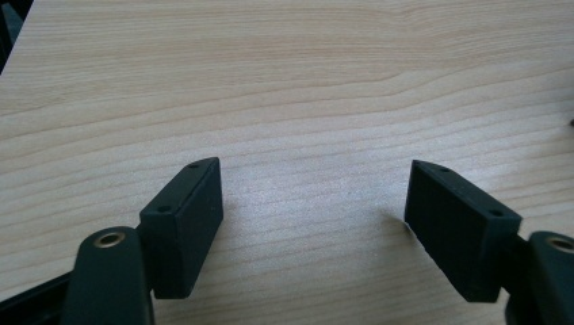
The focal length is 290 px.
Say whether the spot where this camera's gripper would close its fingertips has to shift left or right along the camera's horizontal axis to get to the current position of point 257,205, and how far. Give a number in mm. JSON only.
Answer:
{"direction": "left", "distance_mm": 20}

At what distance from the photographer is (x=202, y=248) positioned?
7.9cm

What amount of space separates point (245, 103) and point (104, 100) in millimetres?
63

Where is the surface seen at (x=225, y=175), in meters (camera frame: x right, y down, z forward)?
(-0.024, 0.005, 0.116)

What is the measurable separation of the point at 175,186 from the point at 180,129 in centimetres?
5.5

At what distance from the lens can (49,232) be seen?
102 millimetres

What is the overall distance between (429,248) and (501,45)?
141 mm

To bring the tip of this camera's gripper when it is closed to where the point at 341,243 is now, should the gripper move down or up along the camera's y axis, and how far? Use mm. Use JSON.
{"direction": "down", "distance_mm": 21}

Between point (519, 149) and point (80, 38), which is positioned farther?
point (80, 38)

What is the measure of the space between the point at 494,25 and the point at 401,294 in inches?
6.46

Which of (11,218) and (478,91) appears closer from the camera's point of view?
(11,218)

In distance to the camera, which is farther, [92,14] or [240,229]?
[92,14]

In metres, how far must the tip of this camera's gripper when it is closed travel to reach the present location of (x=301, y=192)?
0.006

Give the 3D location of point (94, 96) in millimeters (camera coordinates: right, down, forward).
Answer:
(-88, -30, 132)

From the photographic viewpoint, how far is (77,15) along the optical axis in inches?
6.29

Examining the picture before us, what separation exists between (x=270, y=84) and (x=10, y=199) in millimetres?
111

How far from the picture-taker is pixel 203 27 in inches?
6.22

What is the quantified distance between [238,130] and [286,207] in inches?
1.58

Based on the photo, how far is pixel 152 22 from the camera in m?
0.159

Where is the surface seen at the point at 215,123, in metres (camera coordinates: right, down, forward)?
(-0.031, -0.017, 0.127)

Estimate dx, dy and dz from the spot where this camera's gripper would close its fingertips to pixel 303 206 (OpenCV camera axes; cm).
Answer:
(-0.3, 0.9, -0.3)

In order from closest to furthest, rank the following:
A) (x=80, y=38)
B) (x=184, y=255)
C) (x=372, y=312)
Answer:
(x=184, y=255) < (x=372, y=312) < (x=80, y=38)

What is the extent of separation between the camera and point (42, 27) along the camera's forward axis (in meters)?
0.154

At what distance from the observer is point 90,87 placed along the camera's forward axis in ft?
0.442

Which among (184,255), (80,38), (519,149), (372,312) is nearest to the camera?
(184,255)

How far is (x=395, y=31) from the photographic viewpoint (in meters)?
0.162

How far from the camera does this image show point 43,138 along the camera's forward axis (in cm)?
12.1
